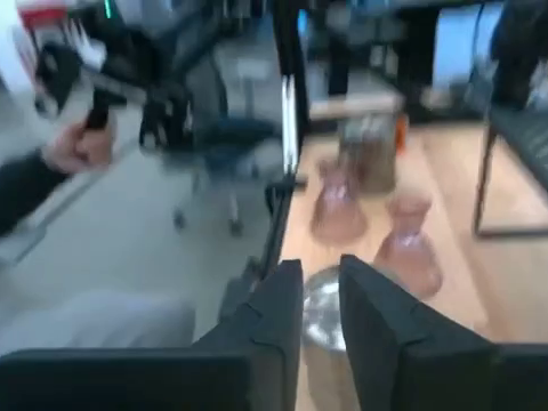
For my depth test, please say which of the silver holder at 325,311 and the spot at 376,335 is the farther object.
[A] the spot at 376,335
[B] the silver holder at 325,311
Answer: B
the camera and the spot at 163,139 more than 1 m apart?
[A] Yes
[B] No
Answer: B
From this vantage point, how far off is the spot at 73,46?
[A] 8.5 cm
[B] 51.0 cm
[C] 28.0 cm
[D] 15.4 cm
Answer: B
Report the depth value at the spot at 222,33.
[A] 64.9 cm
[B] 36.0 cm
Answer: A
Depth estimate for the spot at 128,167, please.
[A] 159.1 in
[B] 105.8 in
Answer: B
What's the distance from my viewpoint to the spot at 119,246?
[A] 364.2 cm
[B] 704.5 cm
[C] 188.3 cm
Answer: C
